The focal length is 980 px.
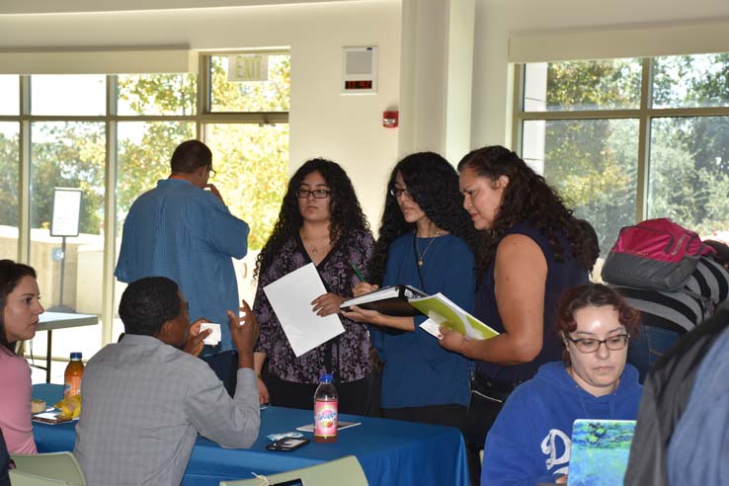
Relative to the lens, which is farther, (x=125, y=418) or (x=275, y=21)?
(x=275, y=21)

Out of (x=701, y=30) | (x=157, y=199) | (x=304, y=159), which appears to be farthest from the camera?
(x=304, y=159)

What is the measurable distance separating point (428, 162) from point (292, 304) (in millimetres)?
806

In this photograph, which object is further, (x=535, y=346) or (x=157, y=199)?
(x=157, y=199)

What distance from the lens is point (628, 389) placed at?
8.26 feet

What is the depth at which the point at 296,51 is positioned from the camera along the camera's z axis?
27.1 ft

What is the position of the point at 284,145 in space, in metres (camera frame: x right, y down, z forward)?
(-0.69, -0.85, 8.58)

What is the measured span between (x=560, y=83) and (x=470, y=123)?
763mm

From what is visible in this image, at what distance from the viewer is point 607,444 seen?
2100mm

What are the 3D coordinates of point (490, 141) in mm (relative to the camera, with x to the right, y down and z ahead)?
(998, -802, 7805)

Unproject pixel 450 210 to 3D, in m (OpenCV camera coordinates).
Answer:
(0.30, -0.11, 3.38)

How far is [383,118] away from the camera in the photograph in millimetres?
7832

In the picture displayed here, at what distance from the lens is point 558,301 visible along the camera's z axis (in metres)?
2.67

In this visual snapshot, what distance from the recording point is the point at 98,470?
2.74 metres

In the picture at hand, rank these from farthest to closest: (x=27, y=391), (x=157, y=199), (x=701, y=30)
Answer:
(x=701, y=30), (x=157, y=199), (x=27, y=391)

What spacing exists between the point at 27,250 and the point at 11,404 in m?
6.96

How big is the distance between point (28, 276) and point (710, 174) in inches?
211

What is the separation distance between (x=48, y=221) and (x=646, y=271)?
7.50 metres

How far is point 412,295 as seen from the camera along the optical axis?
10.3 feet

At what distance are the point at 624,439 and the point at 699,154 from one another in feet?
18.3

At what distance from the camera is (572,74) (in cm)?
763

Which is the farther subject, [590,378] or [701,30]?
[701,30]

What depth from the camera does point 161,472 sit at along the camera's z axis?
9.00ft
